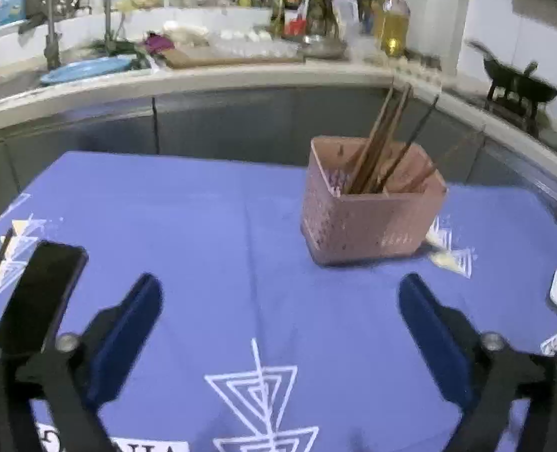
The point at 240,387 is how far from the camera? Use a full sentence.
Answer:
The point at 240,387 lies at roughly 24.5 centimetres from the camera.
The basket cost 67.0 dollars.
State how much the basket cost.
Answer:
The basket cost 67.0 dollars.
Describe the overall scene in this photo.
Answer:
A table covered with a patterned cloth stands in a kitchen, with a basket holding several thin sticks on it and a dark, flat object at the left. Behind it is a curved counter cluttered with kitchen items, and a dark pan sits at the upper right. Two dark gripper fingers reach in from the bottom of the view.
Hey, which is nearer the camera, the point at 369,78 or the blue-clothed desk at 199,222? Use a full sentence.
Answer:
Of the two, the point at 369,78 and the blue-clothed desk at 199,222, the one nearest the camera is the blue-clothed desk at 199,222.
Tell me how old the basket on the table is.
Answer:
The photo can't show how old the basket is.
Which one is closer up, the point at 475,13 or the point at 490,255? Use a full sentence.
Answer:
For the point at 475,13 versus the point at 490,255, closer to the camera is the point at 490,255.
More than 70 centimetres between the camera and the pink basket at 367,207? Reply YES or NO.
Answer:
NO
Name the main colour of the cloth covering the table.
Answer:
Blue, slightly purple
